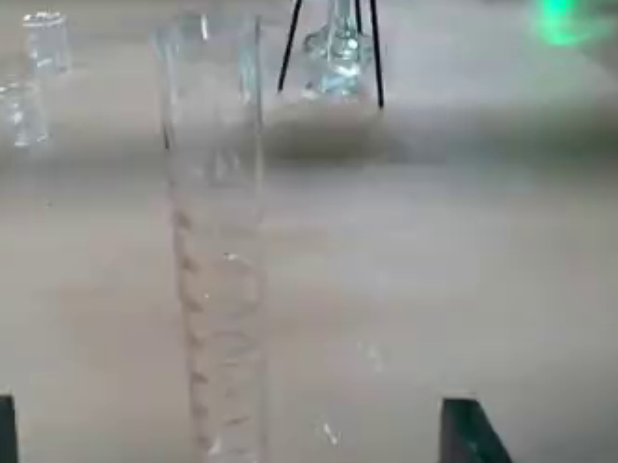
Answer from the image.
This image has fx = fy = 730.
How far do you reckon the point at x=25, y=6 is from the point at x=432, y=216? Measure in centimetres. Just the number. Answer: 77.9
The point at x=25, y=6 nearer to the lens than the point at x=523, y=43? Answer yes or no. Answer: no
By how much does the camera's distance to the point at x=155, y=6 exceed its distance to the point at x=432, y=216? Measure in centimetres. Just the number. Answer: 46.5
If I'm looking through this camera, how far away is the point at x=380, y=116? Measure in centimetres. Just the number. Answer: 71.4
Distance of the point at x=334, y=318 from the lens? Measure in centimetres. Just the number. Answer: 46.2
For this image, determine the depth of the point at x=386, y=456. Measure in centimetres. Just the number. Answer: 37.6
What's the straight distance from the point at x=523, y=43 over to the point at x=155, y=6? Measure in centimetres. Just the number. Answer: 51.9
